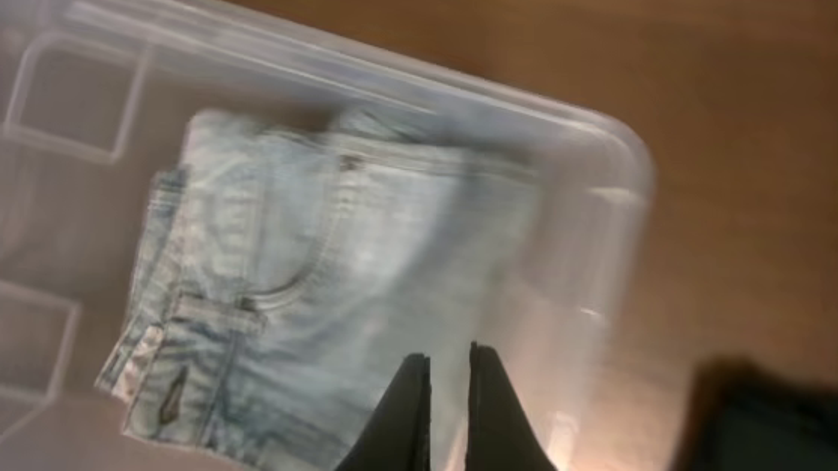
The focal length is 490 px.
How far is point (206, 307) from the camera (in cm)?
28.7
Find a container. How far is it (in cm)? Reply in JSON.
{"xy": [100, 51], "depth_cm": 33.4}
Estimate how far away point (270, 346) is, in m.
0.294
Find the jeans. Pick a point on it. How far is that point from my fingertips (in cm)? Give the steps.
Where the fingertips would meet: pixel (431, 377), depth ≈ 9.5 cm
Jeans: pixel (331, 243), depth ≈ 29.7 cm
Ahead = object depth - fingertip depth = 29.7 - 9.5 = 20.2 cm
Right of the fingertips ≈ -6.1 cm
Down from the fingertips ≈ -0.8 cm
Straight-line distance = sqrt(ahead^2 + right^2 + down^2) = sqrt(20.2^2 + (-6.1)^2 + (-0.8)^2) = 21.1 cm
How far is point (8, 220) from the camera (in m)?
0.332
